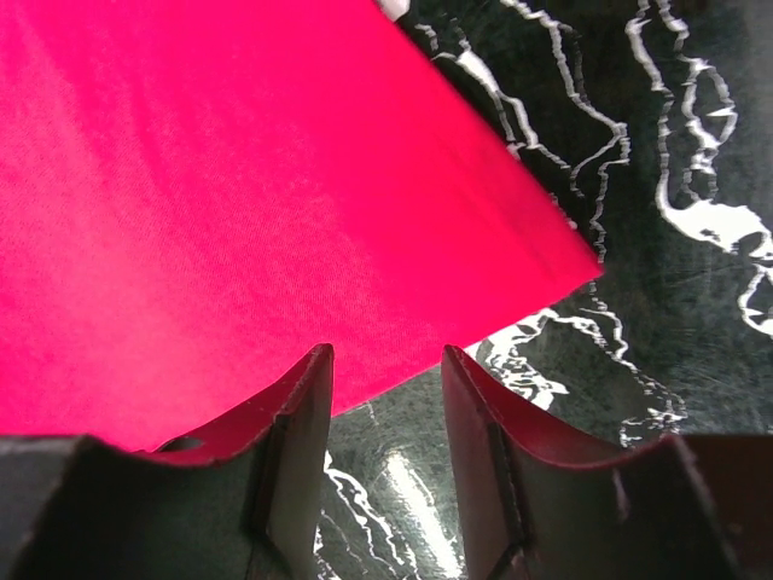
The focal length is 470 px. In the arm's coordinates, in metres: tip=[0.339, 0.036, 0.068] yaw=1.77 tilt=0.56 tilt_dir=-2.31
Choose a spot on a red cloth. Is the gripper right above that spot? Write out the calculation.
Red cloth: at (243, 184)
Going straight down, the gripper lands at: (434, 287)
Offset right in the picture ~ -0.087 m
Offset up in the picture ~ 0.039 m
Picture right, in the arm's axes = (cos(yaw), sin(yaw)) = (cos(1.77), sin(1.77)) = (-0.198, 0.980)
Picture up, in the arm's axes = (-sin(yaw), cos(yaw)) = (-0.980, -0.198)
Move = offset right * picture right + offset up * picture up = -0.087 * (-0.198, 0.980) + 0.039 * (-0.980, -0.198) = (-0.021, -0.093) m
Target = tip + move = (0.339, 0.036) + (-0.021, -0.093) = (0.318, -0.057) m
Length of the move = sqrt((-0.021)**2 + (-0.093)**2) = 0.095 m
Lined up (within 0.02 m)? 0.095 >= 0.02, so no
